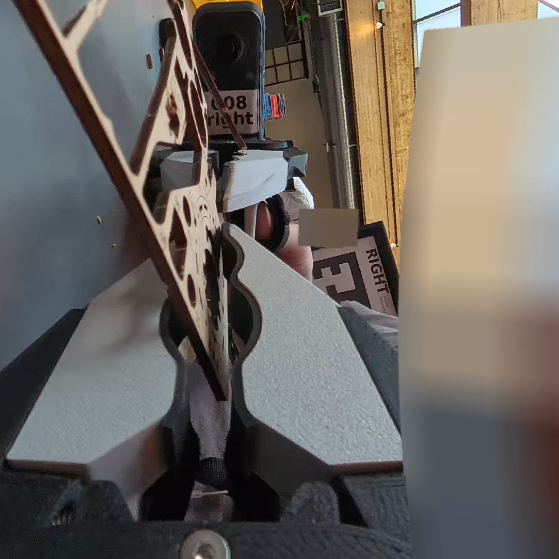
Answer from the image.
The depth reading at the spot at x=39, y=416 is 67 mm.
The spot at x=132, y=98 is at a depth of 221 mm.
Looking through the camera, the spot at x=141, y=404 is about 71 mm away.
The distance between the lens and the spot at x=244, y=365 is 82 mm.
